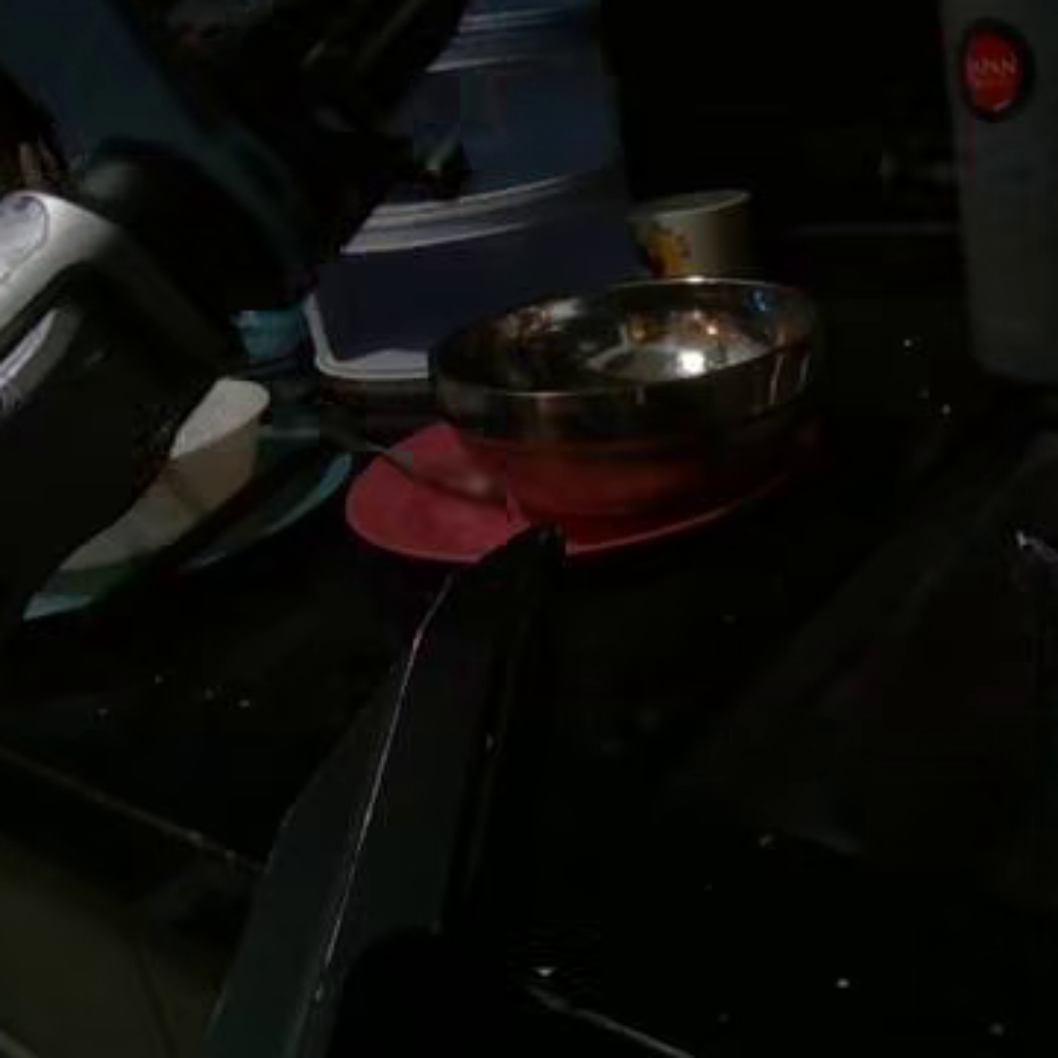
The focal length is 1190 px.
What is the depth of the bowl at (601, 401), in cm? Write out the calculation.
Physical size ~ 14.7 cm
Edge pixels: (445, 417), (812, 381)
Apparent size = sqrt((812 - 445)**2 + (417 - 381)**2) = 369 px
Depth = focal length * physical size / apparent size = 1190 * 14.7 / 369 = 47.4 cm
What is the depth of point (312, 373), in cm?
81.5
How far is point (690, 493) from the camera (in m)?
0.458
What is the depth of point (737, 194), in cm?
81.9
